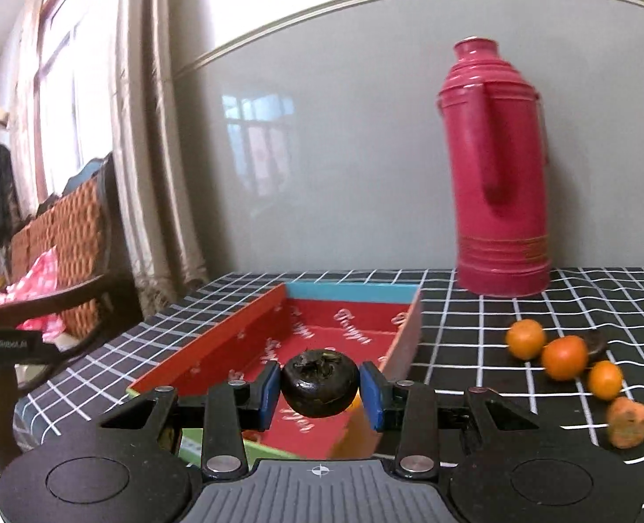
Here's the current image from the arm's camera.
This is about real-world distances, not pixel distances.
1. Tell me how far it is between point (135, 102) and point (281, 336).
~24.7 inches
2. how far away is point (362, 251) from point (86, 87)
~55.5 inches
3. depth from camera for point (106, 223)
~29.2 inches
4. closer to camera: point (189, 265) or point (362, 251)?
point (362, 251)
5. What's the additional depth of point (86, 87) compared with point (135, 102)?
~16.9 inches
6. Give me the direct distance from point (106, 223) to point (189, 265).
~11.7 inches
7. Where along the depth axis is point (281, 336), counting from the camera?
~14.7 inches
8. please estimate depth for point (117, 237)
~29.5 inches
